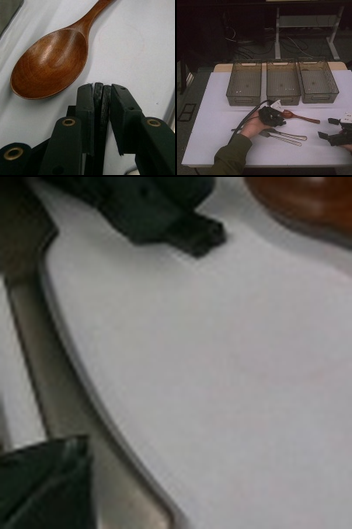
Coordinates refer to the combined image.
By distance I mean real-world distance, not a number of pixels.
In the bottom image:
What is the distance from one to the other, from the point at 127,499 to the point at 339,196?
0.346 feet

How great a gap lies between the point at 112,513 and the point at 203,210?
11.6 cm

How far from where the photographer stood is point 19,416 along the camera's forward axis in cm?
20.8

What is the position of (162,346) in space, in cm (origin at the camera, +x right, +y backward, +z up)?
(-0.3, -21.0, 0.2)

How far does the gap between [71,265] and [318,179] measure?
82 mm

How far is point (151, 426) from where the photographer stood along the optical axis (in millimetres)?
190

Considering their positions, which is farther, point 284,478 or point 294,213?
point 294,213

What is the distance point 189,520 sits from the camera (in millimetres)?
166

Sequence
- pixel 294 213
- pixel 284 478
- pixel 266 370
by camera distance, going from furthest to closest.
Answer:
pixel 294 213, pixel 266 370, pixel 284 478

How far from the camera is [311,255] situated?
21.7 cm

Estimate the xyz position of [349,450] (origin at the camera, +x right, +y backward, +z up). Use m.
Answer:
(0.039, -0.164, -0.022)

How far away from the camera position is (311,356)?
18.9cm

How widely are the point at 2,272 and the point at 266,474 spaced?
0.407 feet

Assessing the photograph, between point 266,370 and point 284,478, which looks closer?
point 284,478

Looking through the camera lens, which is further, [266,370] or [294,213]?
[294,213]

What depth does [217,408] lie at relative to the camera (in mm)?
187

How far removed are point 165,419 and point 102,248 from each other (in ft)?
0.267

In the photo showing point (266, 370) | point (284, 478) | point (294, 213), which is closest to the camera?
point (284, 478)

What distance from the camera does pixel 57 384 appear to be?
0.678ft

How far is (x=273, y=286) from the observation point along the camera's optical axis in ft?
0.696

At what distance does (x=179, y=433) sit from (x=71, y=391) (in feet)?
0.110

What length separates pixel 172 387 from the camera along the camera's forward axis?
19.7 cm

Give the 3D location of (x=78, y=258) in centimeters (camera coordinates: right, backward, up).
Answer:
(-2.9, -25.2, 2.9)
